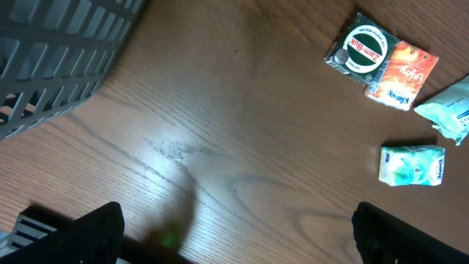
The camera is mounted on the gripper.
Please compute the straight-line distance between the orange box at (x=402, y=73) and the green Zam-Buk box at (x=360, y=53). About 5.8 centimeters
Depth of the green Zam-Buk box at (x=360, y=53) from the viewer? About 28.9 centimeters
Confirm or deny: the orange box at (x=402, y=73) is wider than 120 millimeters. No
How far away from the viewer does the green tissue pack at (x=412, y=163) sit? About 31.8 centimeters
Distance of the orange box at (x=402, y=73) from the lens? About 29.0 centimeters
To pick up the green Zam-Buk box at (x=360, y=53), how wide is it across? About 7.1 centimeters
